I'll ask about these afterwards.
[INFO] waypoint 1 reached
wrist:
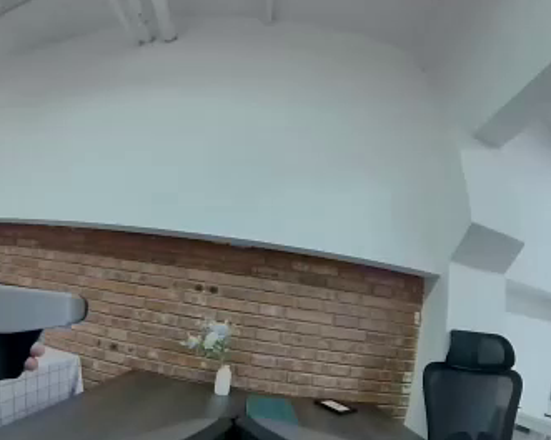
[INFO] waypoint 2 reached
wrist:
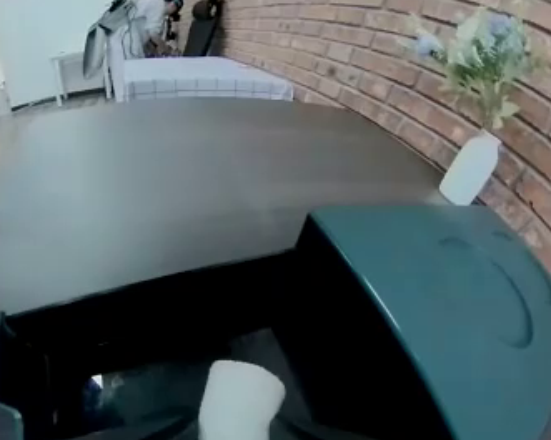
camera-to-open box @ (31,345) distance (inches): 3.0
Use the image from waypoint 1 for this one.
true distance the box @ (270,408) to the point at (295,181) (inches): 36.4
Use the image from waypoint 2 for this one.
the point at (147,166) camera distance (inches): 11.0
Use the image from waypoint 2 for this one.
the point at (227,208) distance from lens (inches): 9.5
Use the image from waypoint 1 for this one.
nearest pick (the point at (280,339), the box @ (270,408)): box @ (270,408)
